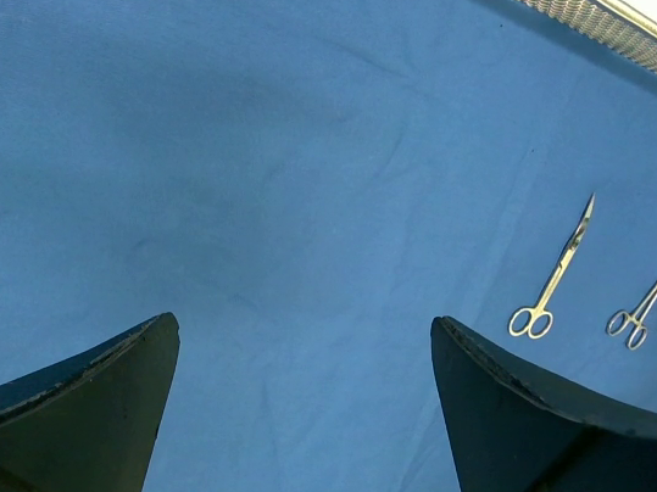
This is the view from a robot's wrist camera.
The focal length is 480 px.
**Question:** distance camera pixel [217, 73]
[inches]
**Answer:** Close to 9.6 in.

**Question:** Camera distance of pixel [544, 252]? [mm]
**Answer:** Somewhere near 397 mm.

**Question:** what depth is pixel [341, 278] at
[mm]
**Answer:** Close to 321 mm.

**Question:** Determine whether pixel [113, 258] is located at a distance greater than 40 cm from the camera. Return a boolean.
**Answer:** false

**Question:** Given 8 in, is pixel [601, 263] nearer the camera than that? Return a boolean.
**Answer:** false

